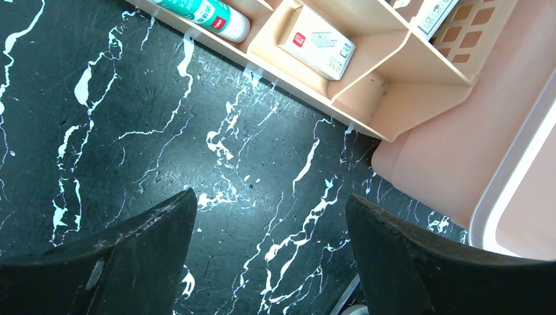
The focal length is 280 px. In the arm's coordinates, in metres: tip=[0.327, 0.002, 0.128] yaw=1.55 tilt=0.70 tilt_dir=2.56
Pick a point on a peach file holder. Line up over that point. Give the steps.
Peach file holder: pixel (366, 72)
Going straight down, the gripper lands at: (219, 147)
Gap right in the image ≈ 0.095 m
Gap up in the image ≈ 0.062 m
Image right, in the arm's axes = (cos(yaw), sin(yaw)) = (cos(1.55), sin(1.55)) = (0.021, 1.000)
Image up, in the arm's axes = (-sin(yaw), cos(yaw)) = (-1.000, 0.021)
Move = gap right × image right + gap up × image up = 0.095 × (0.021, 1.000) + 0.062 × (-1.000, 0.021) = (-0.060, 0.096) m
New position = tip + move = (0.327, 0.002) + (-0.060, 0.096) = (0.267, 0.098) m
Distance to move = √((-0.060)² + 0.096²) = 0.113 m
Lined up before the move (within 0.02 m)? 0.113 ≥ 0.02, so no
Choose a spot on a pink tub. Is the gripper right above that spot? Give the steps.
Pink tub: pixel (458, 150)
Going straight down, the gripper lands at: (219, 147)
Gap right in the image ≈ 0.164 m
Gap up in the image ≈ 0.004 m
Image right, in the arm's axes = (cos(yaw), sin(yaw)) = (cos(1.55), sin(1.55)) = (0.021, 1.000)
Image up, in the arm's axes = (-sin(yaw), cos(yaw)) = (-1.000, 0.021)
Move = gap right × image right + gap up × image up = 0.164 × (0.021, 1.000) + 0.004 × (-1.000, 0.021) = (-0.001, 0.164) m
New position = tip + move = (0.327, 0.002) + (-0.001, 0.164) = (0.326, 0.166) m
Distance to move = √((-0.001)² + 0.164²) = 0.164 m
Lined up (within 0.02 m)? 0.164 ≥ 0.02, so no
